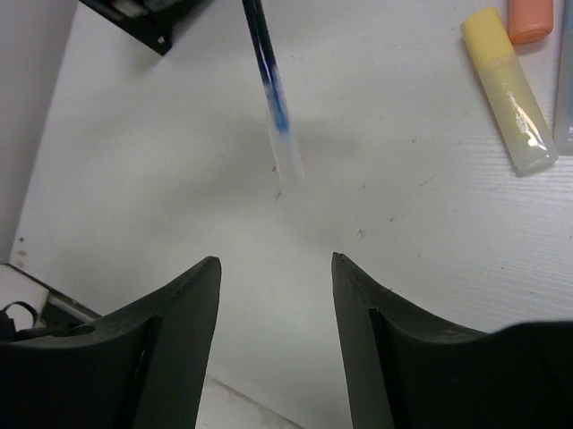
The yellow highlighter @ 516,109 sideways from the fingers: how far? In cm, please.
I need to move sideways to line up with the yellow highlighter @ 516,109, and the move is 15.1 cm right.
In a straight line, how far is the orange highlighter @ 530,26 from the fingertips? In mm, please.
Measured from the fingertips, the orange highlighter @ 530,26 is 227 mm away.
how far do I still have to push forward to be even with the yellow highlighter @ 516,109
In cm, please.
Along the tool axis, the yellow highlighter @ 516,109 sits beyond the tool tip by 11.4 cm.
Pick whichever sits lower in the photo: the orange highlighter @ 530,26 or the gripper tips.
In the photo, the gripper tips appear lower than the orange highlighter @ 530,26.
